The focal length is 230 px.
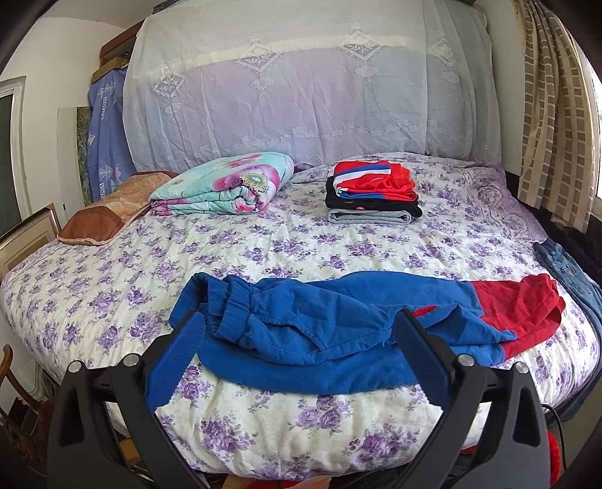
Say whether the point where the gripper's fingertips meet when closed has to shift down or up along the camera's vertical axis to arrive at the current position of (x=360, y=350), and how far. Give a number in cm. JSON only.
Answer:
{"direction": "down", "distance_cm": 7.8}

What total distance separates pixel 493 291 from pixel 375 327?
0.254 metres

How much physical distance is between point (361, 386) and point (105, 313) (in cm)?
39.0

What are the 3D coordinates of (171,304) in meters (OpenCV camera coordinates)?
(-0.196, 0.087, 0.310)

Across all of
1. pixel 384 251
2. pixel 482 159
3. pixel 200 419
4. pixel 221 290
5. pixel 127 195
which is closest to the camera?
pixel 200 419

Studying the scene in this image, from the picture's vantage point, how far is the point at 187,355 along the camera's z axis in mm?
89

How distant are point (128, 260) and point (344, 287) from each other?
0.472m

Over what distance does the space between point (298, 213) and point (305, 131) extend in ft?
1.527

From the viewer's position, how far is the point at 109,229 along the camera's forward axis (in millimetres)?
548

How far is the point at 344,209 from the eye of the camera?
58.6 centimetres

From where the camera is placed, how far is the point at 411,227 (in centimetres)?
56.2

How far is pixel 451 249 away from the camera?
1.479ft

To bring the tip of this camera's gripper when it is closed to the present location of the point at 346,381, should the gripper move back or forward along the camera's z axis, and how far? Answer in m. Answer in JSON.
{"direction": "forward", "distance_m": 0.074}

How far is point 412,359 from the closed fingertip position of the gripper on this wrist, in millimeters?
70

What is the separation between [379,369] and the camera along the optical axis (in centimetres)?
20.8

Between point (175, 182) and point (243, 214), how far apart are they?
12.84 inches

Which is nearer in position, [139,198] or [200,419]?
[200,419]

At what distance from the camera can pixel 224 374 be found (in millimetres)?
218

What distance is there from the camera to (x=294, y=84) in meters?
0.800

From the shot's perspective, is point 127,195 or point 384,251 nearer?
point 384,251

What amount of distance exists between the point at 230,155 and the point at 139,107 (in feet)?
1.973

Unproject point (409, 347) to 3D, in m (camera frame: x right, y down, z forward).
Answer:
(0.049, 0.044, 0.088)

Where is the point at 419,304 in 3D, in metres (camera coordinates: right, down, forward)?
(0.171, 0.081, 0.290)

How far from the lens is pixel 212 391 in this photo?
0.206 m

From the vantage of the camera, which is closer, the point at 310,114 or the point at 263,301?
the point at 263,301

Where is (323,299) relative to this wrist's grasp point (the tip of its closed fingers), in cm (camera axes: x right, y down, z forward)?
(3.2, 3.2, 16.0)

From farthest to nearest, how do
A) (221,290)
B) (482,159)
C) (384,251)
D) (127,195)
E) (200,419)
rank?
(482,159), (127,195), (384,251), (221,290), (200,419)
